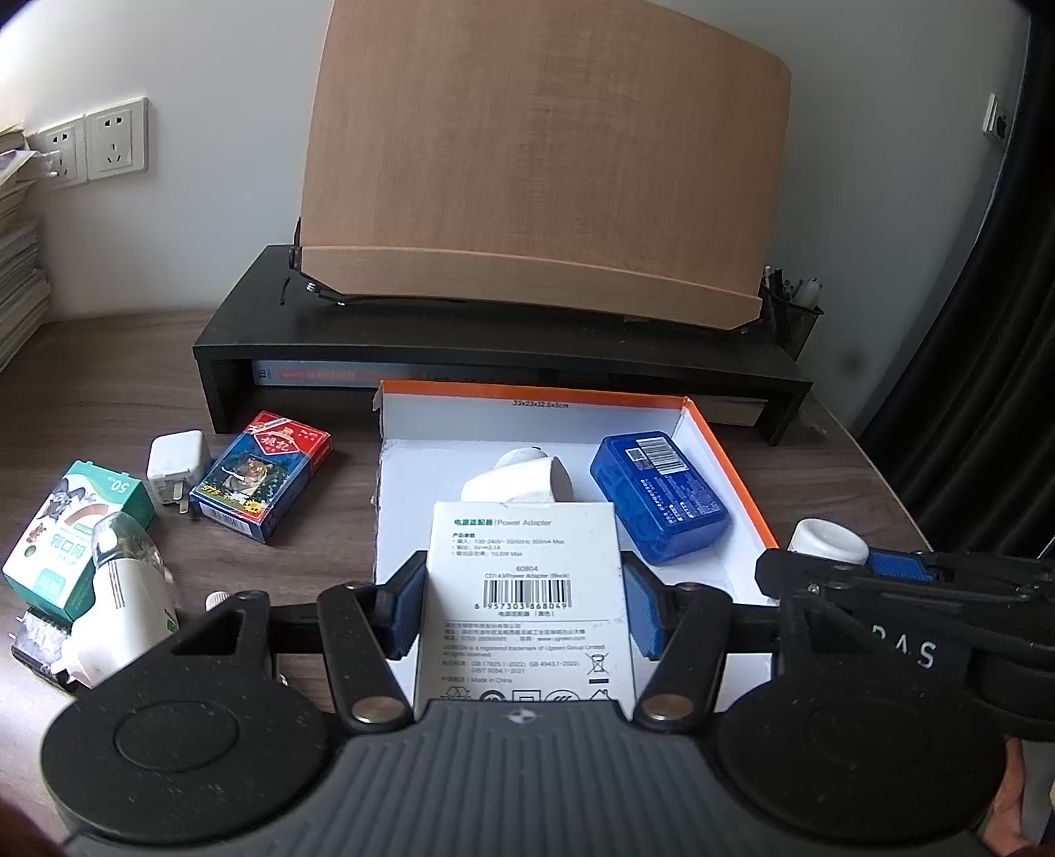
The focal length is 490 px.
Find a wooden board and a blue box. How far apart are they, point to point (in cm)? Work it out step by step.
Wooden board: pixel (541, 165), depth ≈ 32.0 cm
Blue box: pixel (660, 505), depth ≈ 29.2 cm
Offset in the image plane ≈ 25.3 cm
Depth offset = 32.0 − 29.2 = 2.8 cm
Distance = √(offset in the image plane² + depth offset²) = √(25.3² + 2.8²) = 25.5 cm
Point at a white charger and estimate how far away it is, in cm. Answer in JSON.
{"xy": [177, 465], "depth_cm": 25.2}
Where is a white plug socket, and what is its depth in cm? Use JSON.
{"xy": [521, 478], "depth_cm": 25.7}
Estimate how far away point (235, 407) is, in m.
0.325
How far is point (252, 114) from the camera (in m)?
0.333
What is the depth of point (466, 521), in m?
0.147
